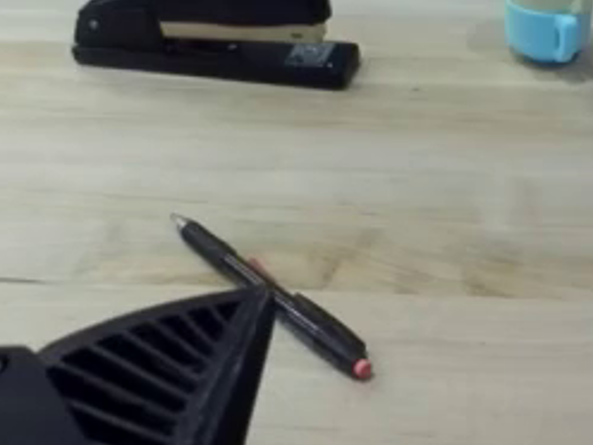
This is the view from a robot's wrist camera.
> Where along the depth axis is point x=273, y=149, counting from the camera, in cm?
50.3 cm
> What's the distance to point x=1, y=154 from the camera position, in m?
0.530 m
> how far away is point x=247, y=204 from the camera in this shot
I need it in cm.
46.7 cm
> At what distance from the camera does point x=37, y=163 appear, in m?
0.519 m
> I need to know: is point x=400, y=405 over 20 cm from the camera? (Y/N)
Y
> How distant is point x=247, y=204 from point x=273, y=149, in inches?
1.9 in
